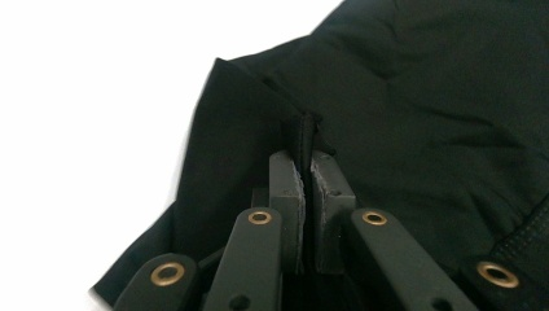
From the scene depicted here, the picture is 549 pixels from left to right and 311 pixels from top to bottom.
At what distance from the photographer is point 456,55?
0.194 meters

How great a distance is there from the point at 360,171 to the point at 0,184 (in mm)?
186

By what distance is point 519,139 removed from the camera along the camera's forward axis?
0.177 meters

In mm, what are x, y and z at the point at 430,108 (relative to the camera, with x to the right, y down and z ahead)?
(102, -31, 183)

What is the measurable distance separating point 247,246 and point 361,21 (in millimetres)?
189

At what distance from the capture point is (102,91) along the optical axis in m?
0.160

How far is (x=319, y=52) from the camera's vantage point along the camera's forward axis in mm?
187

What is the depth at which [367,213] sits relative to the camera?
0.076 metres

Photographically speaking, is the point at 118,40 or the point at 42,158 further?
the point at 118,40

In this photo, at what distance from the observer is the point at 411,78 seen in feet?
0.617

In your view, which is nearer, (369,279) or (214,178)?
(369,279)

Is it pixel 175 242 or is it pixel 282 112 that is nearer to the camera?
pixel 175 242

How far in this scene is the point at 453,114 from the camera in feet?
0.599

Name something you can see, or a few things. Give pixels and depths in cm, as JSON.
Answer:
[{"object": "cloth", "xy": [310, 132], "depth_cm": 11.5}]

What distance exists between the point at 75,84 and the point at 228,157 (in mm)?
100

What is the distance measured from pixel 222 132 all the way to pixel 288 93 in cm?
4.8

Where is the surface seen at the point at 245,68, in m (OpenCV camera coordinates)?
(-0.018, -0.055, 0.176)

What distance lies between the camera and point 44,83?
158 millimetres
